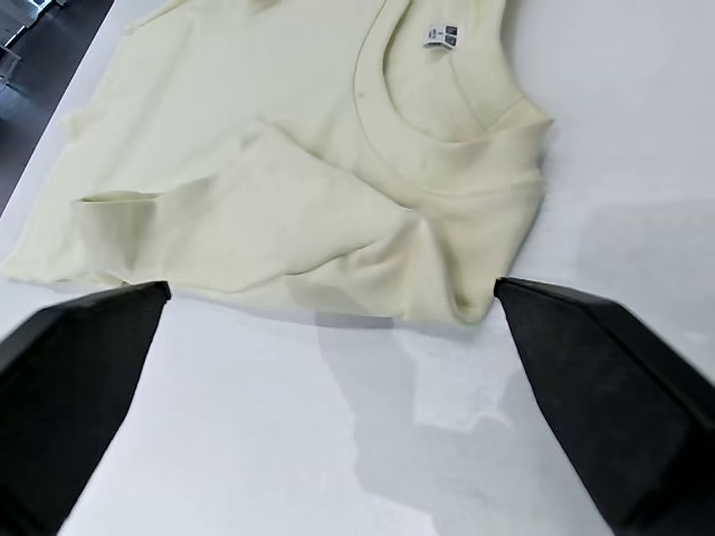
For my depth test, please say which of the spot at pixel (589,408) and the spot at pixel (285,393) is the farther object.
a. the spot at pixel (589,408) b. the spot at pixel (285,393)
b.
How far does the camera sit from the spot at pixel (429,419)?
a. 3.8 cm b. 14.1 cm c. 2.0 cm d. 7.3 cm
b.
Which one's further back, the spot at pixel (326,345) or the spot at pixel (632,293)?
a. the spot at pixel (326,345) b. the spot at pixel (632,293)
a.
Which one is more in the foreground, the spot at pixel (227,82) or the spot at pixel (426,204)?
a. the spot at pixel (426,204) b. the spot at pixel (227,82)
a.
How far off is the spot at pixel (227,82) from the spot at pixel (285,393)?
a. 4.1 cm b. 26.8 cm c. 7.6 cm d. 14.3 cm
b.
